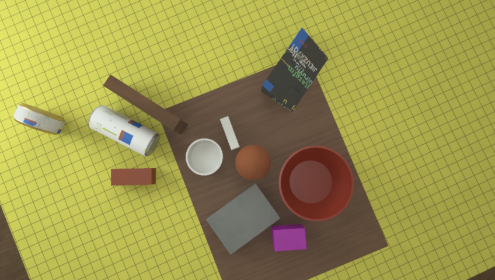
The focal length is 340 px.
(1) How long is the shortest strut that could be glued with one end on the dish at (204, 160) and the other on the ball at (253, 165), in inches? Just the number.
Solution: 1.1
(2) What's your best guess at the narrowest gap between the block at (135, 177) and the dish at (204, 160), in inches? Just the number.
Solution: 2.7
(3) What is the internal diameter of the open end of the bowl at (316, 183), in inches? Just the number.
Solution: 5.3
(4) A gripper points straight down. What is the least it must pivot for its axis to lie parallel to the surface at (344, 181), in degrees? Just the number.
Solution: 23
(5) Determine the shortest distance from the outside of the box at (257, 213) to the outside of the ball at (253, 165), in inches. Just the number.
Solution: 0.3
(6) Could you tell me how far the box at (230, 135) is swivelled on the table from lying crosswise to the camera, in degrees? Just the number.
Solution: 70
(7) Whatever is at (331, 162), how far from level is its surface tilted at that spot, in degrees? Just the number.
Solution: 63
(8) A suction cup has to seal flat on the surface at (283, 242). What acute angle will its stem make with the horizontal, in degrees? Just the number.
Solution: 90
